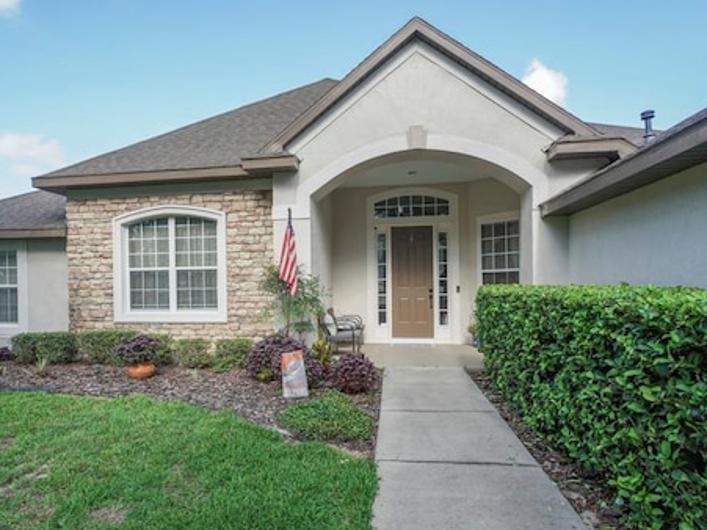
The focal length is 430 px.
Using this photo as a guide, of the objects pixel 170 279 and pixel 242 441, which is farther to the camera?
pixel 170 279

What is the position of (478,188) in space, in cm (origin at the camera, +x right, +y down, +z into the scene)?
(264, -160, 968)

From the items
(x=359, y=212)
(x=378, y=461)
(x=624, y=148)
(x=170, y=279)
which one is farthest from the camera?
(x=359, y=212)

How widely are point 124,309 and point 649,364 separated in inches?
338

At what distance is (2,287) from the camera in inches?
361

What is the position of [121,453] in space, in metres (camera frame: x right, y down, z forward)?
(-2.16, 1.76, 3.78)

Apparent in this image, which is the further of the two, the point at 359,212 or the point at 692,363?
the point at 359,212

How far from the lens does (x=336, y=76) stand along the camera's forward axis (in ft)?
40.9

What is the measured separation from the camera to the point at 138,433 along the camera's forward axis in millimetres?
4287

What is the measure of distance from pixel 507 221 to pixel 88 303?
28.6 ft

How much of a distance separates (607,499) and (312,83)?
11535 mm

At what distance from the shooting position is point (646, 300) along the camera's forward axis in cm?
285

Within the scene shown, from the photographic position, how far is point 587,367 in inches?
138

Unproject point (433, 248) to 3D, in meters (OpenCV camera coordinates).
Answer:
(1.74, -0.34, 9.89)

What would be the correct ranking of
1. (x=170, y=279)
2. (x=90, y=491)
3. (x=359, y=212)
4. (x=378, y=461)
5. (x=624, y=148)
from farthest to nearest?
(x=359, y=212)
(x=170, y=279)
(x=624, y=148)
(x=378, y=461)
(x=90, y=491)

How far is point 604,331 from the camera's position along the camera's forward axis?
3203 mm

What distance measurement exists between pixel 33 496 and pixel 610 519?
4.18m

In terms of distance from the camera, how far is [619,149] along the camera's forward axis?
6.95 m

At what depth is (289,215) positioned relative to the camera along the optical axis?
7.71 metres

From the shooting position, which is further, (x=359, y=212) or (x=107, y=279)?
(x=359, y=212)

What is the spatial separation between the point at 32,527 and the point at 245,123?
888 centimetres

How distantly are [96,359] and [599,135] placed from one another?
9.36m

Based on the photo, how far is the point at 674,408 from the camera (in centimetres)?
252
